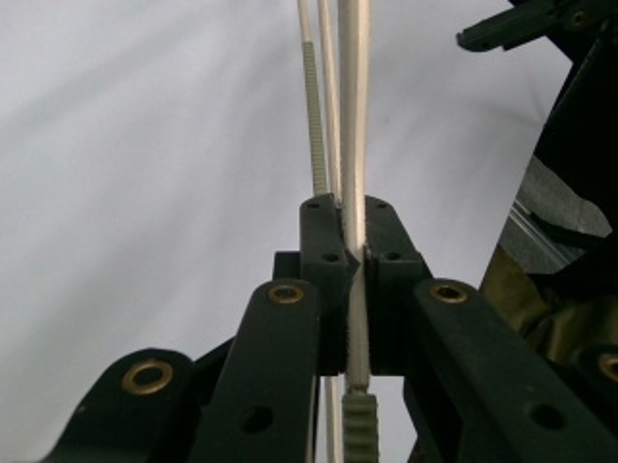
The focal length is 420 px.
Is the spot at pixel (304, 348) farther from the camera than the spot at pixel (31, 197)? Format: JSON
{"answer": false}
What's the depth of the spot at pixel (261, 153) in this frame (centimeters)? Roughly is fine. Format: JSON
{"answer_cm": 25}
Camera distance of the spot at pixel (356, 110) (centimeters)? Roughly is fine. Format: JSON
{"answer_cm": 9}
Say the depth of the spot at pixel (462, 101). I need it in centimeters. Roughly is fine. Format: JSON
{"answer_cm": 36}
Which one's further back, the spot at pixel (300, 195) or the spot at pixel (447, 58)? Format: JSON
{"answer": "spot at pixel (447, 58)"}
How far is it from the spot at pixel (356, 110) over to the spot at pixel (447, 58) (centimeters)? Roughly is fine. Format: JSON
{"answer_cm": 34}
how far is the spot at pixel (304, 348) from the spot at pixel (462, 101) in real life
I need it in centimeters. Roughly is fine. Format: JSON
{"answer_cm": 35}
